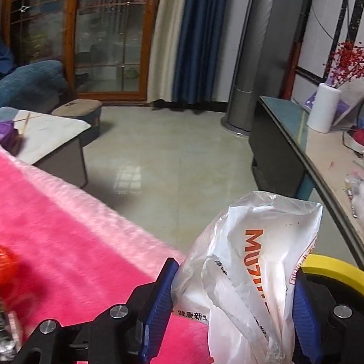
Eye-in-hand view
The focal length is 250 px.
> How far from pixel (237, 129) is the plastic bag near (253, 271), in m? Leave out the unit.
1.81
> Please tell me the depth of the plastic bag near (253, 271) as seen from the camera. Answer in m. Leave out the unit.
0.09
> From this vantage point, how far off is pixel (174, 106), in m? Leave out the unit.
2.16
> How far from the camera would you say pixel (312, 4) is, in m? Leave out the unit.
1.29
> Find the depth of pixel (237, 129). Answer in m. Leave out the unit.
1.81
